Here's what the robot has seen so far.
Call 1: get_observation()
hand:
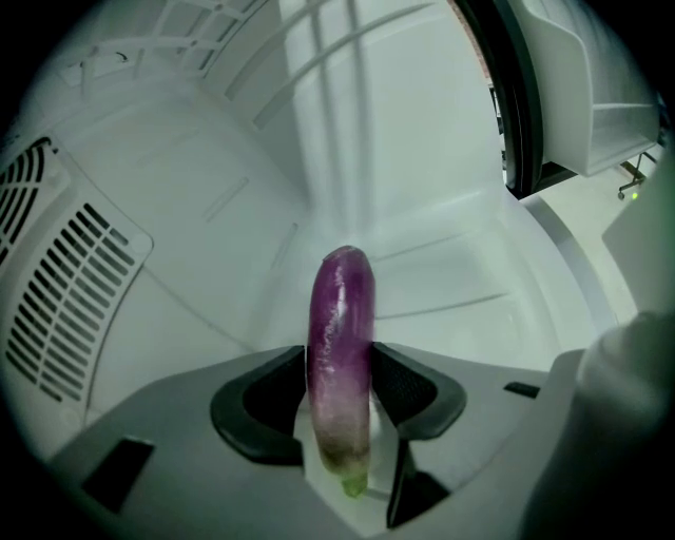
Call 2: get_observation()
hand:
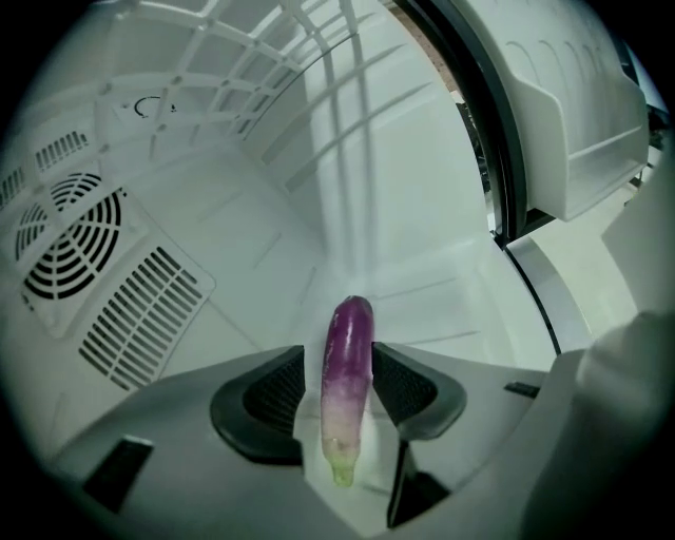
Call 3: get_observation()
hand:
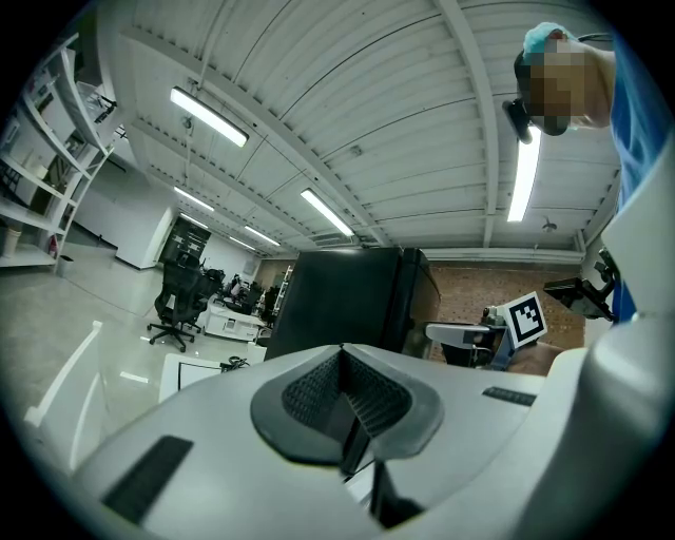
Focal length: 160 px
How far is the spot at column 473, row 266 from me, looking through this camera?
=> approx. 97.7 inches
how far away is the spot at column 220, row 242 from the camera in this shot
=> approx. 171.8 inches
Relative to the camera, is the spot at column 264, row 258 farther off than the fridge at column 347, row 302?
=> yes
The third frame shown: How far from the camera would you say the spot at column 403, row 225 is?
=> approx. 111.2 inches
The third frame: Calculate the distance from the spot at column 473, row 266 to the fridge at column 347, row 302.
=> approx. 129.8 inches
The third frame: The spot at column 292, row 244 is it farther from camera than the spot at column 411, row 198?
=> yes
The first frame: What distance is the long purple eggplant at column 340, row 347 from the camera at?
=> approx. 3.2 inches
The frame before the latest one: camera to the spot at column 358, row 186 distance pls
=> approx. 5.9 inches
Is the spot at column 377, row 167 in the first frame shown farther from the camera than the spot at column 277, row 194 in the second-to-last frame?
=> no
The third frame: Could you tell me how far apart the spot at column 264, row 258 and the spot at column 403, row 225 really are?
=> approx. 167.2 inches
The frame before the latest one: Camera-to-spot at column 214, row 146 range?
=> approx. 4.5 inches
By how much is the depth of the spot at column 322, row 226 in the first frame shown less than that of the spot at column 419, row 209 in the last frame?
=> 83.8 inches
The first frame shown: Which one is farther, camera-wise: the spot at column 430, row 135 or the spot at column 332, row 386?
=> the spot at column 430, row 135
